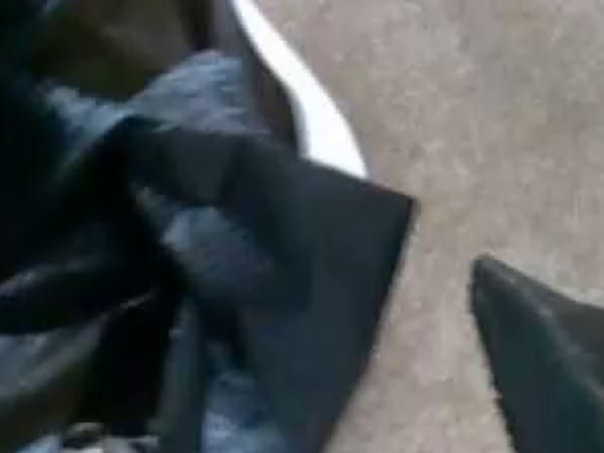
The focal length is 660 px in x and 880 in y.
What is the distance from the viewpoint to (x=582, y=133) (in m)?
0.34

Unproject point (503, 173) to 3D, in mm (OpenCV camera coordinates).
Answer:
(104, -20, 354)

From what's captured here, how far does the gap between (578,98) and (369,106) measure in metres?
0.11

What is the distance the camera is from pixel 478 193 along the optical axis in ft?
1.18

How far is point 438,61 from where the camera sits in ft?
1.25

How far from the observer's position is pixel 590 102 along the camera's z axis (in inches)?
13.33

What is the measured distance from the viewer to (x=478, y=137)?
36.4 cm

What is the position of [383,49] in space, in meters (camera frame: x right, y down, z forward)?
(0.046, -0.077, 0.399)

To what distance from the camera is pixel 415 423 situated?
355mm

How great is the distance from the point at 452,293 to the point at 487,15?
11.6 cm

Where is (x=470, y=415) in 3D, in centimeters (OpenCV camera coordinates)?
(8.6, 7.4, 34.2)

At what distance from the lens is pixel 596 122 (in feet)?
1.10

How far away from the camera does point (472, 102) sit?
368mm

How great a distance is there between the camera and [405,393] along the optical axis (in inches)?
14.18
